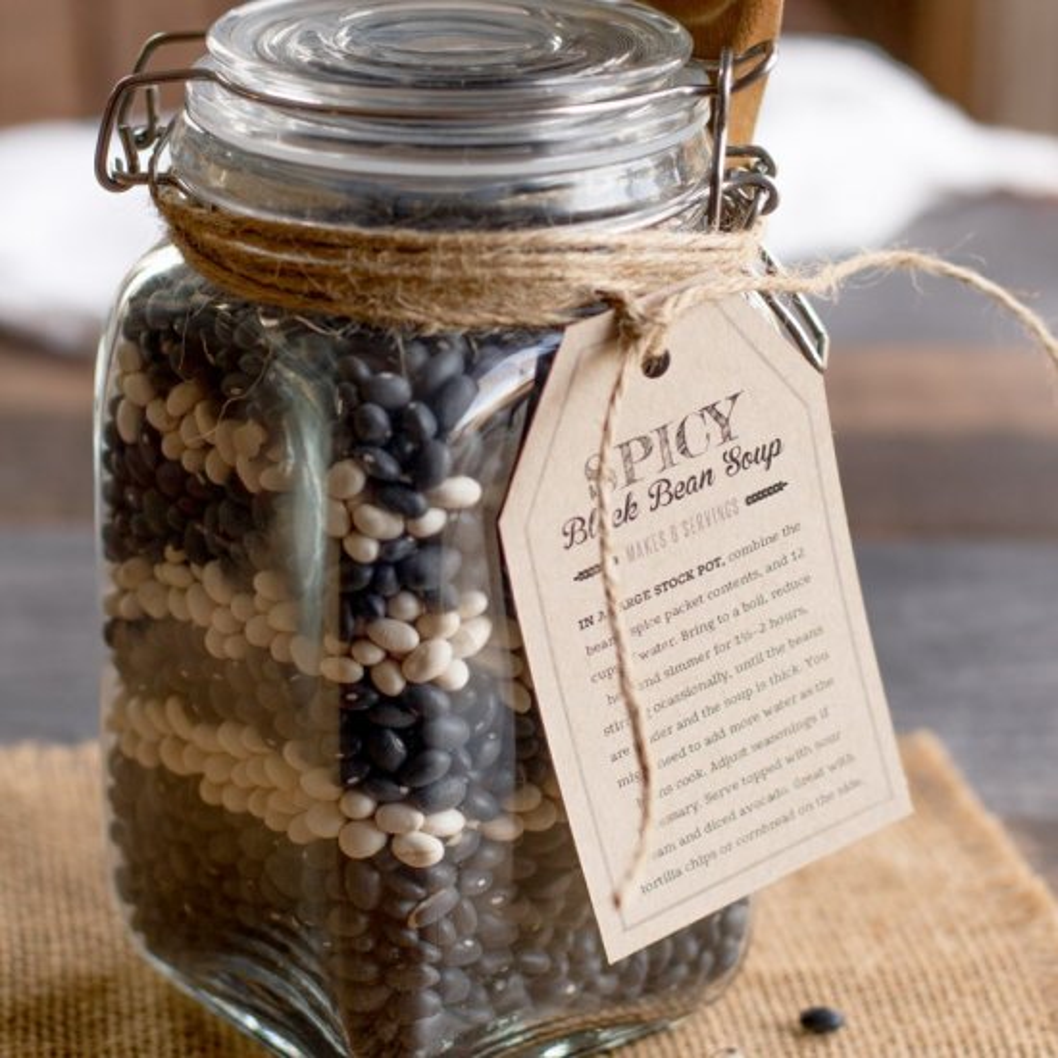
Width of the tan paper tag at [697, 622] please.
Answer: ~0.056 m
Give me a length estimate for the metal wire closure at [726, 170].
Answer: ~0.113 m
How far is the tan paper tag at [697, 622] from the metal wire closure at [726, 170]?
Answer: ~0.078 m
